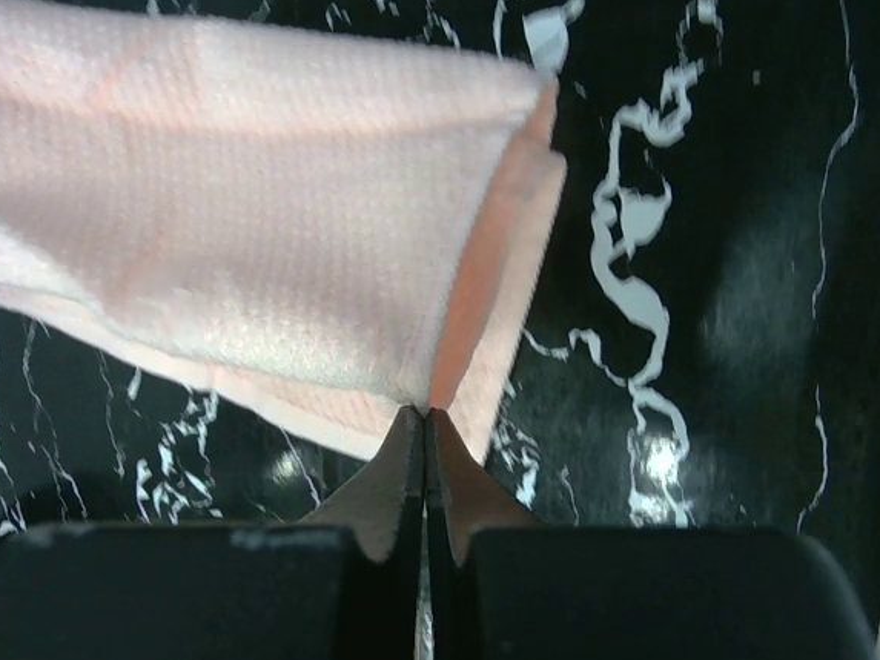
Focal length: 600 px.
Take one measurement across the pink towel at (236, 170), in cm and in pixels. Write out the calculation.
Physical size ≈ 13.9 cm
Edge pixels: (209, 389), (255, 27)
Apparent size = √((255 − 209)² + (389 − 27)²) = 365 px
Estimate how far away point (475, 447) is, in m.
0.22
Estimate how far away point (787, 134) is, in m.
0.17
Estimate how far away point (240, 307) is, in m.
0.18
